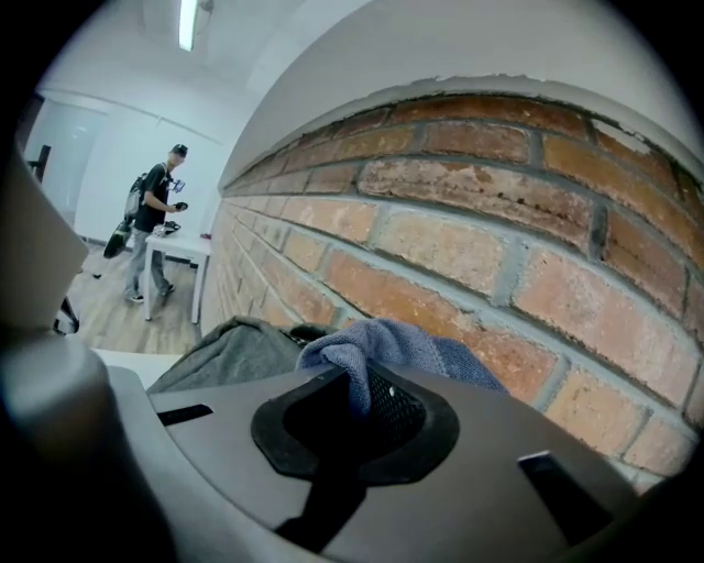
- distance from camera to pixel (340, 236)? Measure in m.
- 0.19 metres
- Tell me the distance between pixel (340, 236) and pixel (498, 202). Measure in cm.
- 16 centimetres
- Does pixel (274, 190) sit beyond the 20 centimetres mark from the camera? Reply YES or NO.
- YES
